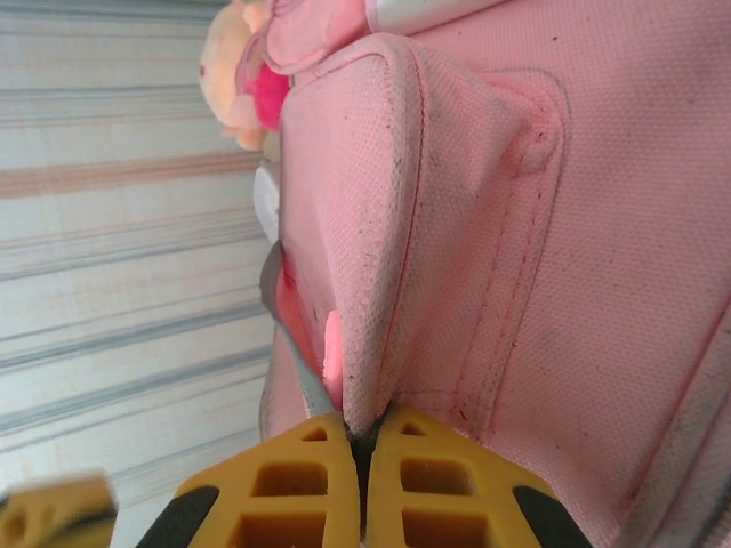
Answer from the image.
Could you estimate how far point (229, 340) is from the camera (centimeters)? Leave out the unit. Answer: 66.9
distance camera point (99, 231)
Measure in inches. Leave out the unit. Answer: 23.9
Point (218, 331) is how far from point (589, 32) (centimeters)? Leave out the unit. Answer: 64.5
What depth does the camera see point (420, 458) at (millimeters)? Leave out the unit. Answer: 71
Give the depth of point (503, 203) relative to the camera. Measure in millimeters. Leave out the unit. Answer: 95
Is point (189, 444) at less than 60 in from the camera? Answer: Yes.
